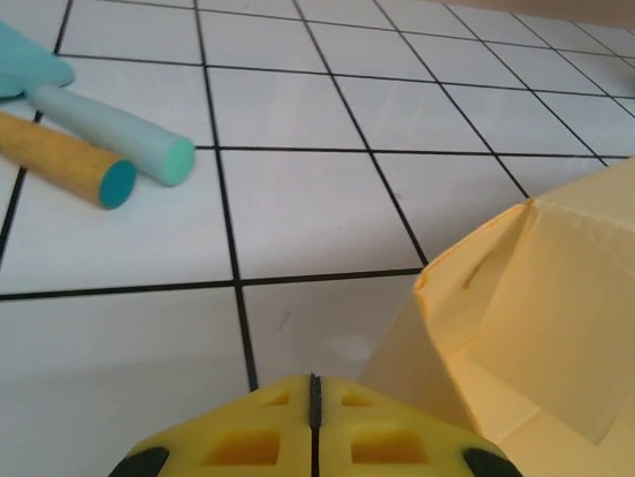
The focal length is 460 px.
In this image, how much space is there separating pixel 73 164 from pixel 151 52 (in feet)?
0.527

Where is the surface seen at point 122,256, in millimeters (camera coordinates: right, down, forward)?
(-88, 8, 204)

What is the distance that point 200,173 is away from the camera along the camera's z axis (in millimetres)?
252

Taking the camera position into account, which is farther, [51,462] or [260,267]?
[260,267]

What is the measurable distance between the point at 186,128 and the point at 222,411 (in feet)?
0.767

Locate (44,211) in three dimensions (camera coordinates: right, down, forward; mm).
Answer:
(-129, -13, 211)

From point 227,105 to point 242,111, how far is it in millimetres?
11

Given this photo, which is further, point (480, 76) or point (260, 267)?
point (480, 76)

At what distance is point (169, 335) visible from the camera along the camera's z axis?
0.182 m

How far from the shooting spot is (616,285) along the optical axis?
0.103m

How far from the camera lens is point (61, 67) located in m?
0.284

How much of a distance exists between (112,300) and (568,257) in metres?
0.167

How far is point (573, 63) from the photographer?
50.0cm

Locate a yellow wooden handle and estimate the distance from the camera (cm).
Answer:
(59, 150), 21.0 cm

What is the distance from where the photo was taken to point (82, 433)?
15.2cm

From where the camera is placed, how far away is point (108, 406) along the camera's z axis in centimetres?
15.9

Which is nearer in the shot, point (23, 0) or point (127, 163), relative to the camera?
point (127, 163)

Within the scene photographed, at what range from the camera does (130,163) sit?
0.218 metres
